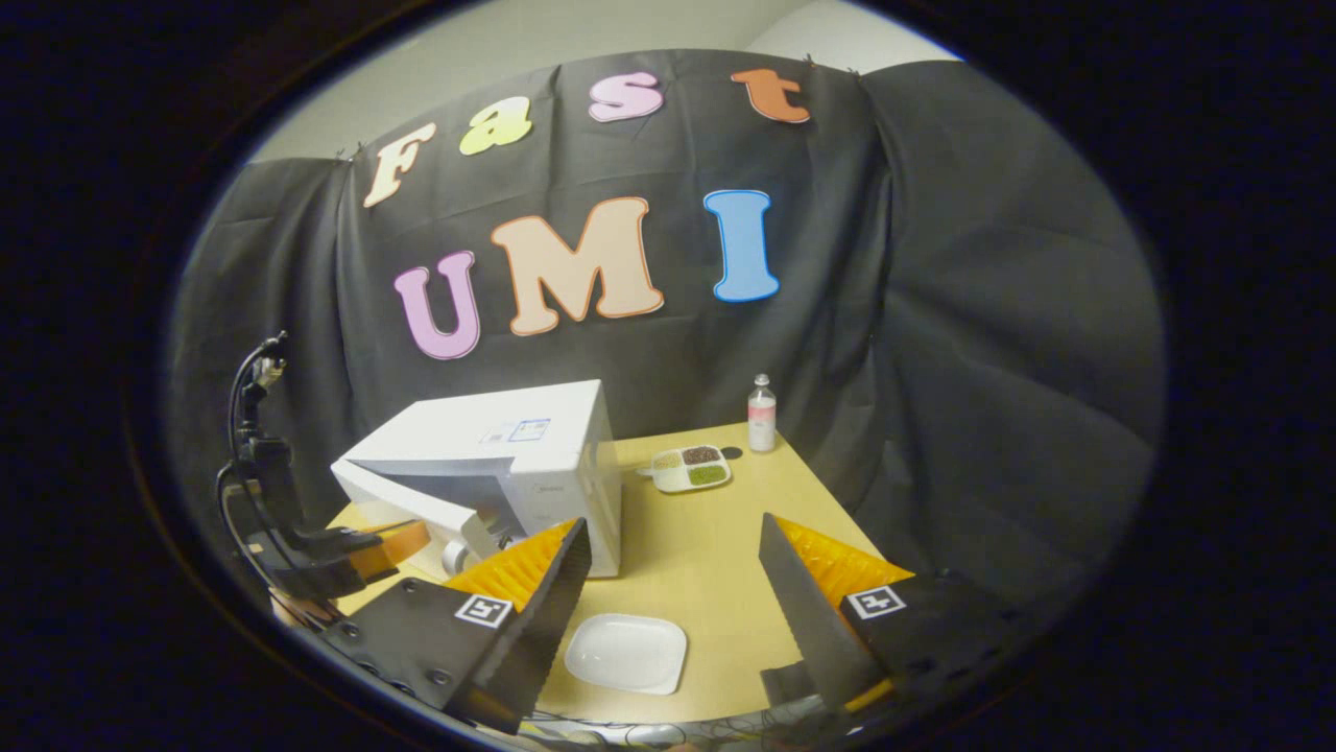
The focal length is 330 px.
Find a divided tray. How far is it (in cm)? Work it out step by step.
Location: (689, 468)
Edge pixels: (647, 475), (727, 463)
Span in the image = √((727 - 647)² + (475 - 463)²) = 81 px
True span ≈ 17.1 cm
Depth = focal length · true span / span in the image = 330 · 17.1 / 81 = 69.7 cm
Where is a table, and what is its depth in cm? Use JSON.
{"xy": [720, 522], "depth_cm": 52.5}
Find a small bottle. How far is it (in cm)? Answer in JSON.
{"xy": [762, 414], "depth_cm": 68.6}
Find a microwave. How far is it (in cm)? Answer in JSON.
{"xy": [501, 449], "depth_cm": 36.5}
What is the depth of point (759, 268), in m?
0.719
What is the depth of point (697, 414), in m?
0.867
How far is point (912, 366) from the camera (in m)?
0.666
